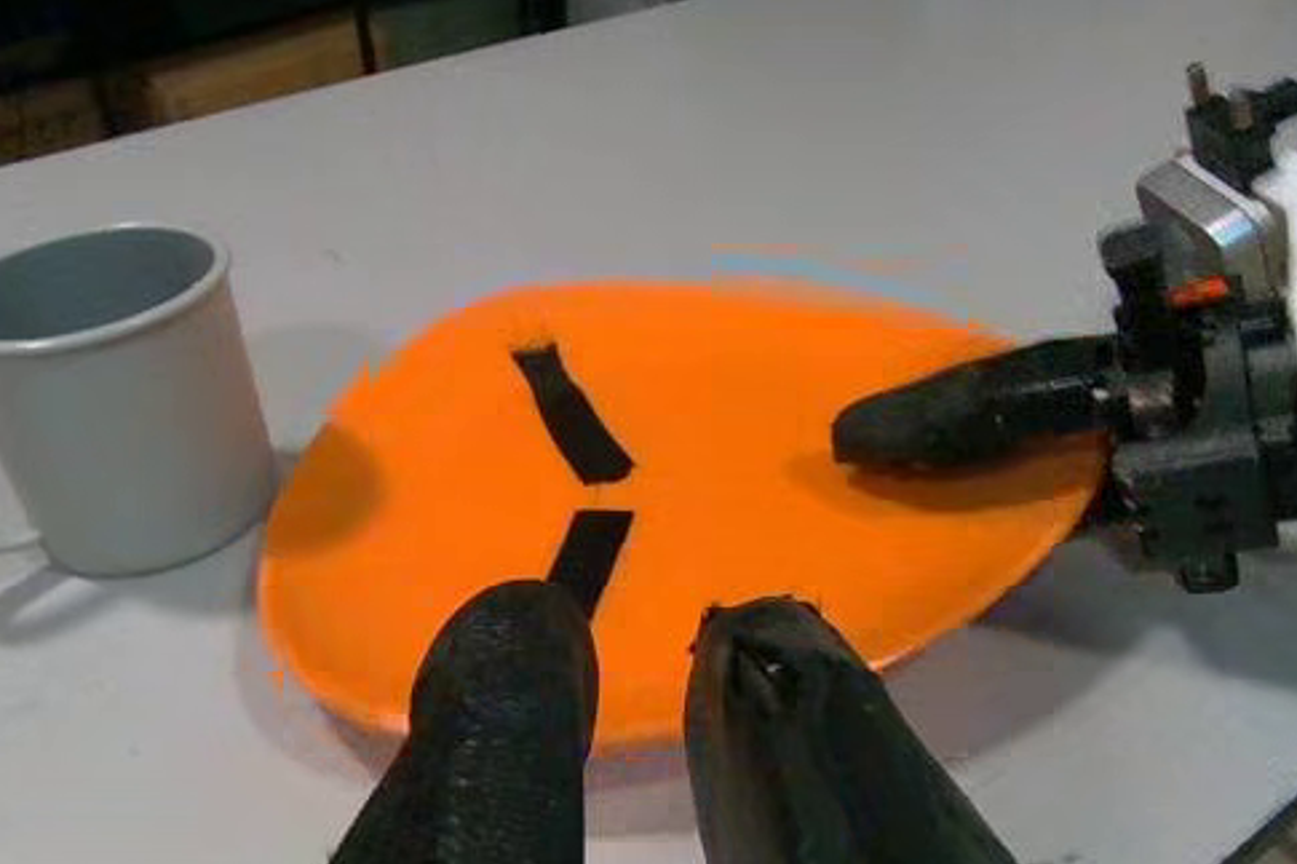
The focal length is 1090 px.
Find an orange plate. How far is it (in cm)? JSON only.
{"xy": [429, 490], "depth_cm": 32.7}
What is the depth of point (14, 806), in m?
0.255
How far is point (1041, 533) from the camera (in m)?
0.251
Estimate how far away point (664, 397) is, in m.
0.350
